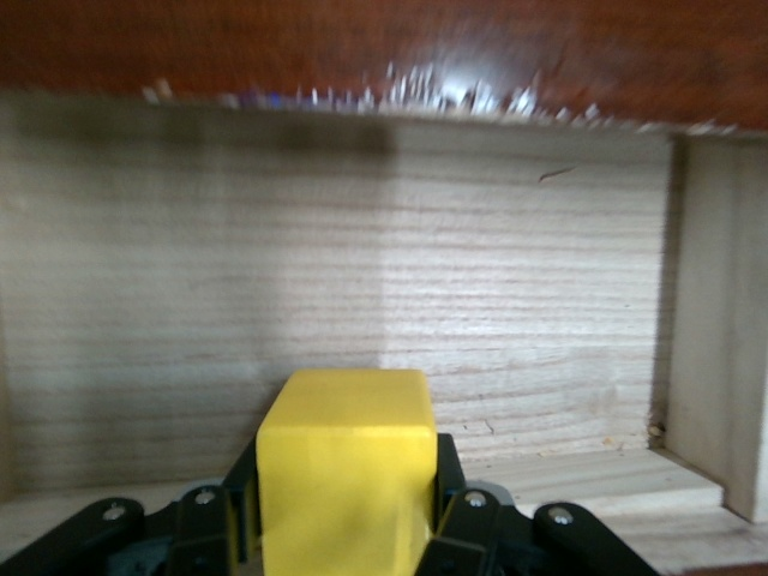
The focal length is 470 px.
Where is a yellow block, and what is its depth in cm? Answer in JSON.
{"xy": [348, 437], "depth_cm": 12.4}
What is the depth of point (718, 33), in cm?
15.7
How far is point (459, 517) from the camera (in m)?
0.11
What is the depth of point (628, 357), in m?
0.22
